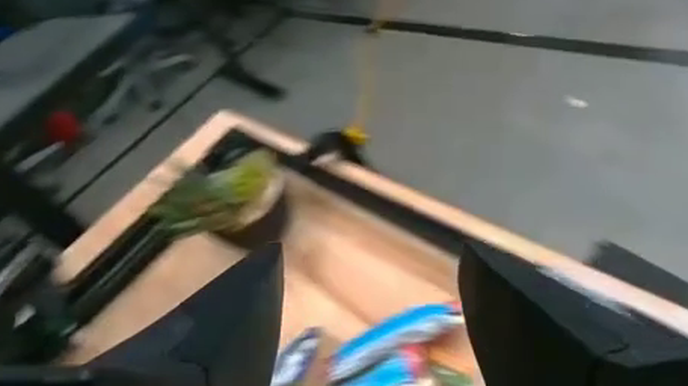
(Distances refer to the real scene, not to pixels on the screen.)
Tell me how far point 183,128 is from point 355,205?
93.84 inches

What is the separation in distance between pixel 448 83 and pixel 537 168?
2.007ft

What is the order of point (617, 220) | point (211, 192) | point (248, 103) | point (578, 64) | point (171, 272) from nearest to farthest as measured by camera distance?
point (211, 192), point (171, 272), point (617, 220), point (578, 64), point (248, 103)

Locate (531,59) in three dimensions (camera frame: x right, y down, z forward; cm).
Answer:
(72.1, -51.5, 190.2)

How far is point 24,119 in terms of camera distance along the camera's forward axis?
850 millimetres

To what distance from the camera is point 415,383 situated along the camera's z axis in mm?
358

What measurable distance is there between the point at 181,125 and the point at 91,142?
2.674ft

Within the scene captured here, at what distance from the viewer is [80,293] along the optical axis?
1.984 ft

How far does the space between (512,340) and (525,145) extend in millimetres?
1664

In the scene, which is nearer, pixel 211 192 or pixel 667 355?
pixel 667 355

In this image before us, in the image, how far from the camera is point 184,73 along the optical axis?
3.211m

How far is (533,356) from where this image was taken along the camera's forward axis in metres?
0.076

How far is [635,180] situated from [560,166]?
20.5 cm

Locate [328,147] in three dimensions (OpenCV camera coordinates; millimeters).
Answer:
(-19, -55, 581)

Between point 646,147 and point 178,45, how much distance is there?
3044mm

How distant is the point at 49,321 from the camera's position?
55.5 centimetres

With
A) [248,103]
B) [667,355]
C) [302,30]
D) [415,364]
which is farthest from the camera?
[302,30]

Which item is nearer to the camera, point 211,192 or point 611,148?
point 211,192

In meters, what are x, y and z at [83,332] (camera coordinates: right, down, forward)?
(-0.314, 0.168, 0.580)

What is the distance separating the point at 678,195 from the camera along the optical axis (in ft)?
4.310

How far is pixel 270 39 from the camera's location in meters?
3.010

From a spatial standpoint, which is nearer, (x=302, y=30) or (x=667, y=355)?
(x=667, y=355)

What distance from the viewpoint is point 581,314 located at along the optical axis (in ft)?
0.235
